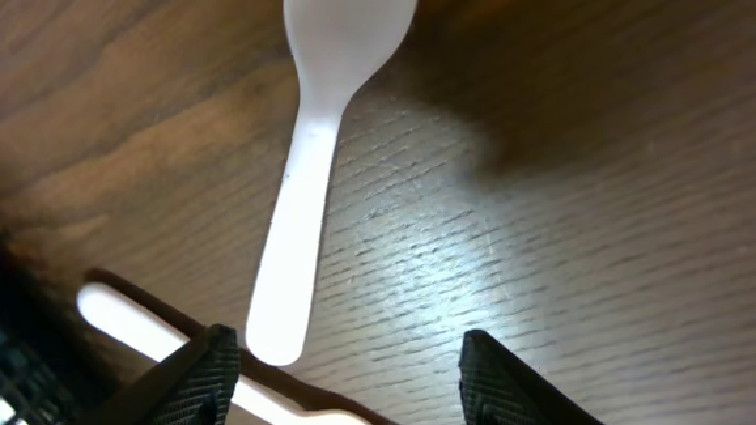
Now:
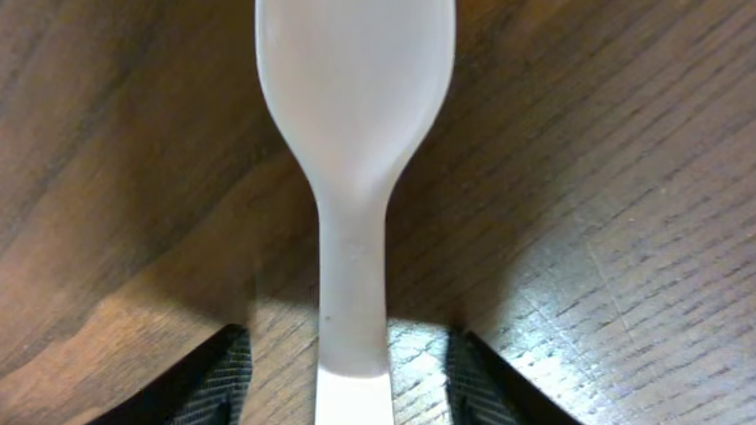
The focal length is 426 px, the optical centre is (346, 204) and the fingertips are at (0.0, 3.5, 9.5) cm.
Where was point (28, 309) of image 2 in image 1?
[76, 129]
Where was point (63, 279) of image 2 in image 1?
[107, 113]
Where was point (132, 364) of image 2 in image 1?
[143, 188]
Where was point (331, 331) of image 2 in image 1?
[289, 186]
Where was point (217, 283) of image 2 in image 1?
[219, 141]
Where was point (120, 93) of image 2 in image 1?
out of view
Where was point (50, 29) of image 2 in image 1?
out of view
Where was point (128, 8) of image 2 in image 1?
out of view
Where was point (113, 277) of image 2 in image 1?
[145, 120]
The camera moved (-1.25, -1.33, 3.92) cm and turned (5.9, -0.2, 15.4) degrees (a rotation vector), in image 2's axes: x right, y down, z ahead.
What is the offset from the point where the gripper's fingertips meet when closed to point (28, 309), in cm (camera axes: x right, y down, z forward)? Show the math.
In image 1: (76, 129)
Lens distortion: small
Corrected for the turn = (76, 129) rotated by (-5.9, 0.2, -15.4) degrees = (75, 247)
Disparity in y = 247 - 309 = -62 px
Pixels from centre = 247 - 204 = 43 px
Depth = (focal length · move down - pixels from centre · move ahead) / disparity = (426 · (-1.33) - 43 · 3.92) / (-62) = (-566.58 - 168.56) / (-62) = -735.14 / (-62) = 11.9 cm
Right of the camera = (x - centre x) · depth / focal length = (28 - 346) · 11.9 / 426 = -8.9 cm
Down from the camera = (y - centre y) · depth / focal length = (309 - 204) · 11.9 / 426 = 2.9 cm
Offset = (right, down, depth) - fingertips = (-8.9, 2.9, 11.9) - (0.0, 3.5, 9.5) = (-8.9, -0.6, 2.4) cm
Between the fingers? no
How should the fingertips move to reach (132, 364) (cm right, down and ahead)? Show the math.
In image 1: (143, 188)
Lens distortion: small
Corrected for the turn = (143, 188) rotated by (-5.9, 0.2, -15.4) degrees = (152, 286)
Disparity in y = 286 - 364 = -78 px
Pixels from centre = 286 - 204 = 82 px
Depth = (focal length · move down - pixels from centre · move ahead) / disparity = (426 · (-1.33) - 82 · 3.92) / (-78) = (-566.58 - 321.44) / (-78) = -888.02 / (-78) = 11.4 cm
Right of the camera = (x - centre x) · depth / focal length = (132 - 346) · 11.4 / 426 = -5.7 cm
Down from the camera = (y - centre y) · depth / focal length = (364 - 204) · 11.4 / 426 = 4.3 cm
Offset = (right, down, depth) - fingertips = (-5.7, 4.3, 11.4) - (0.0, 3.5, 9.5) = (-5.7, 0.8, 1.9) cm
Between the fingers? no
